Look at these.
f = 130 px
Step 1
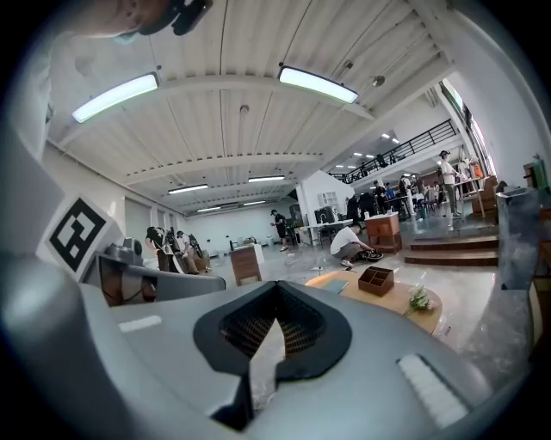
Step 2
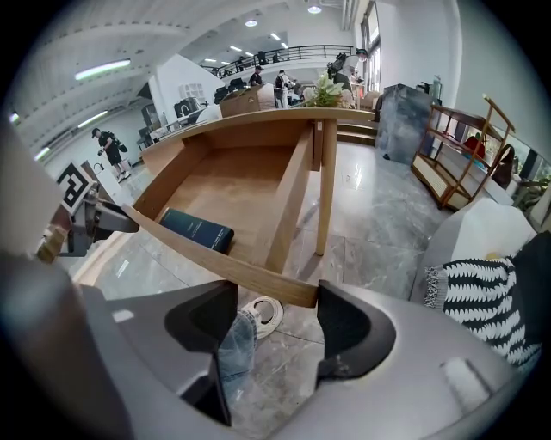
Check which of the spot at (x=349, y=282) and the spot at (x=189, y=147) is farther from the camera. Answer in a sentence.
As for the spot at (x=349, y=282) and the spot at (x=189, y=147), the farther away is the spot at (x=349, y=282).
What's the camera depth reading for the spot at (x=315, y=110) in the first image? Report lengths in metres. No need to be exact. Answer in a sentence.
The spot at (x=315, y=110) in the first image is at a depth of 1.8 m.
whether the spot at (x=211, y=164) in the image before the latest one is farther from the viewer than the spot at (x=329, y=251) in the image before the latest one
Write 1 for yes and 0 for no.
0
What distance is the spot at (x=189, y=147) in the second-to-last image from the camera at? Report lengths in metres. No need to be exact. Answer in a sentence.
The distance from the camera to the spot at (x=189, y=147) in the second-to-last image is 2.1 m.
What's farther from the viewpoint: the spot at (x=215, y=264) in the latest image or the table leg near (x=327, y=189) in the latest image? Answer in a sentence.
Seen from the camera, of the spot at (x=215, y=264) in the latest image and the table leg near (x=327, y=189) in the latest image the further one is the table leg near (x=327, y=189) in the latest image.
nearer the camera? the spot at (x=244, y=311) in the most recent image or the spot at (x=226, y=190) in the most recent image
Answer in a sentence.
Looking at the spot at (x=244, y=311) in the most recent image and the spot at (x=226, y=190) in the most recent image, what sits nearer the lens is the spot at (x=226, y=190) in the most recent image.
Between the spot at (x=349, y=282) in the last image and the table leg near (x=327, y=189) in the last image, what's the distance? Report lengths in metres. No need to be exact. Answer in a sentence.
From the spot at (x=349, y=282) in the last image to the table leg near (x=327, y=189) in the last image it is 0.3 m.
